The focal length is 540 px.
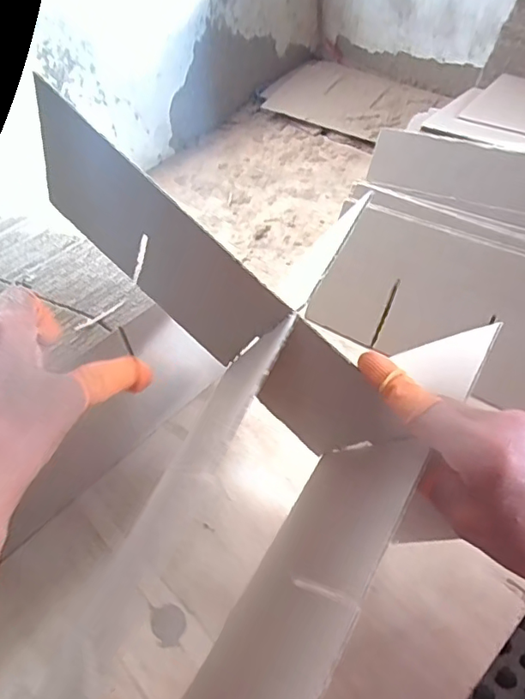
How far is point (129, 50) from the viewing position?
0.73 meters

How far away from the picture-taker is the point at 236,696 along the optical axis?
0.29 metres

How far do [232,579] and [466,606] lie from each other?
17.3 cm

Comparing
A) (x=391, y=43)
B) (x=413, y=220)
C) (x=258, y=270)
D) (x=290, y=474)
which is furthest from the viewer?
(x=391, y=43)

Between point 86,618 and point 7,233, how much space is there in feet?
1.24

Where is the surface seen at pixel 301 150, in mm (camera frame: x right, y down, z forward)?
(60, -306, 832)

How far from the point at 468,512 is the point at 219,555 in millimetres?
235

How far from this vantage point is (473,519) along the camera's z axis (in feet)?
0.88

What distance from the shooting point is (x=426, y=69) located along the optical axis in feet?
2.87

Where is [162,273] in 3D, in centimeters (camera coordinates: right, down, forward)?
(-6.8, -5.2, 37.0)

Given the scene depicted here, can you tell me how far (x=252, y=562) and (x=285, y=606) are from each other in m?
0.12

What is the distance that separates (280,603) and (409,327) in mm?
315

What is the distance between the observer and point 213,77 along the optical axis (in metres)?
0.85

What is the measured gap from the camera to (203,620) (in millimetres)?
404

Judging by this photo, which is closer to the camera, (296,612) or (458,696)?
(296,612)

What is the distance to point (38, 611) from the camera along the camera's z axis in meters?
0.42

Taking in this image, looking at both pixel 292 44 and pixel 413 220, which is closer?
pixel 413 220

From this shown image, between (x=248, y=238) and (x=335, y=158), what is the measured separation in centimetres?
21.0

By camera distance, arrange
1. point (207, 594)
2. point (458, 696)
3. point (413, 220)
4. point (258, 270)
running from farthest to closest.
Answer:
1. point (258, 270)
2. point (413, 220)
3. point (207, 594)
4. point (458, 696)

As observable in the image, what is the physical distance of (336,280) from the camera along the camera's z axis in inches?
22.81

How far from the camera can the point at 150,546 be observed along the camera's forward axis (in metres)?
0.45

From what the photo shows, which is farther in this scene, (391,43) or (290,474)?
(391,43)

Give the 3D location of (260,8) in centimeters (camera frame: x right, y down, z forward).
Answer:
(-0.3, -53.0, 83.9)
